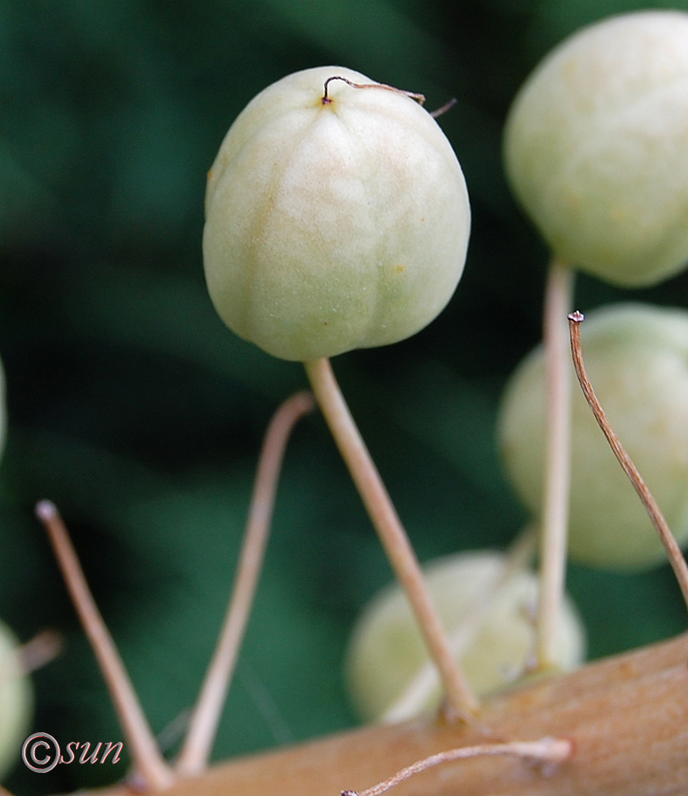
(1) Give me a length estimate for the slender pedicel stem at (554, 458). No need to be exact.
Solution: about 2 cm
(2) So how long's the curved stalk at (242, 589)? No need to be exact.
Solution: about 2 cm
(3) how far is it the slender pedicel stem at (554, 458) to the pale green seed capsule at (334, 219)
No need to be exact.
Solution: about 3 cm
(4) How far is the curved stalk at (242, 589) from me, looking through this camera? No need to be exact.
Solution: about 9 cm
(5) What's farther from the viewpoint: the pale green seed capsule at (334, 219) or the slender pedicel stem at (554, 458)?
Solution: the slender pedicel stem
